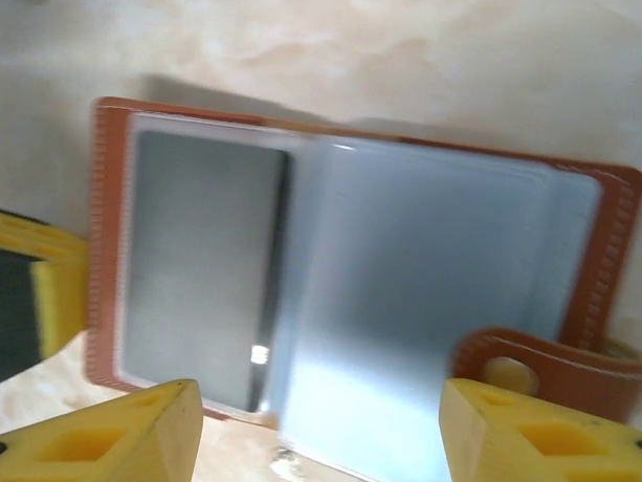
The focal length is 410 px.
sensor-to-surface at (x=508, y=356) distance ... 9.0cm
further back: the darker grey panel at (x=198, y=270) or the pale snap at (x=504, y=374) ... the darker grey panel
measured depth of the surface at (x=125, y=184) ... 13.5cm
farther from viewpoint the surface at (x=311, y=144) vs the surface at (x=132, y=342) ... the surface at (x=132, y=342)
